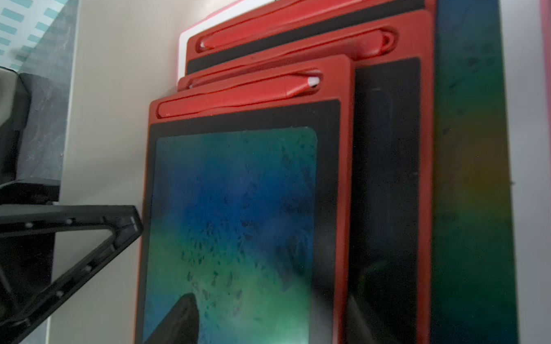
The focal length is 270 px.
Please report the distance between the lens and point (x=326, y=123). 107 millimetres.
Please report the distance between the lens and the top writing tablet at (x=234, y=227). 132 millimetres.
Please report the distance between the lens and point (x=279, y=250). 115 millimetres.
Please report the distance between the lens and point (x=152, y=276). 170 millimetres.
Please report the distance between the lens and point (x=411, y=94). 98 millimetres.
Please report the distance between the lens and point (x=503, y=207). 86 millimetres.
